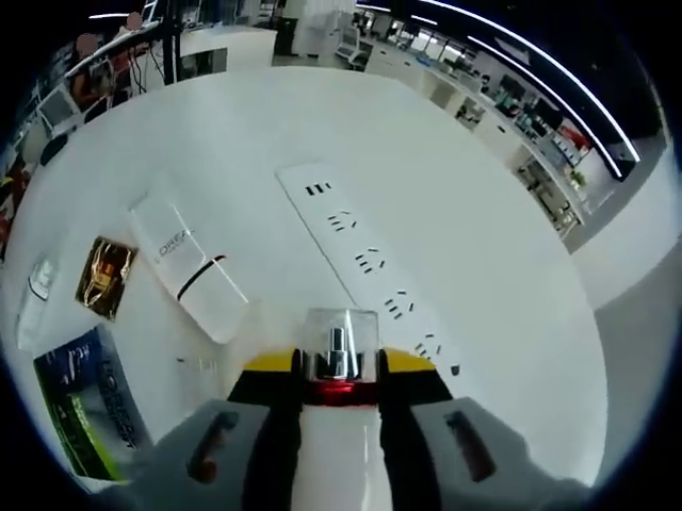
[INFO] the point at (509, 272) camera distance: 238 mm
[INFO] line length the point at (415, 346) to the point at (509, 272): 195 mm
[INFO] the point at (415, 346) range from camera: 156 mm
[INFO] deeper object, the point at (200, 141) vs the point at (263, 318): the point at (200, 141)
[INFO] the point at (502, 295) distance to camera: 211 mm
